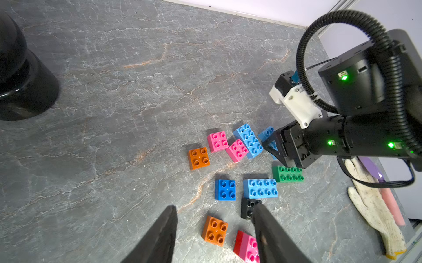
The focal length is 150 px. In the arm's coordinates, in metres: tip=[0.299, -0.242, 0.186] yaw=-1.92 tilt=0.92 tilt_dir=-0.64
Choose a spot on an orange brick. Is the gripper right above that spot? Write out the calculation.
Orange brick: at (215, 231)
Going straight down, the gripper lands at: (176, 202)
Error right in the image ≈ 0.060 m
Error up in the image ≈ -0.038 m
Image right, in the arm's axes = (cos(yaw), sin(yaw)) = (cos(-1.92), sin(-1.92)) = (-0.342, -0.940)
Image up, in the arm's axes = (-sin(yaw), cos(yaw)) = (0.940, -0.342)
Move = error right * image right + error up * image up = 0.060 * (-0.342, -0.940) + (-0.038) * (0.940, -0.342) = (-0.056, -0.043) m
Goal = tip + move = (0.299, -0.242) + (-0.056, -0.043) = (0.243, -0.285) m
Length of the move = sqrt((-0.056)^2 + (-0.043)^2) = 0.071 m
Lined up (within 0.02 m)? 0.071 >= 0.02, so no
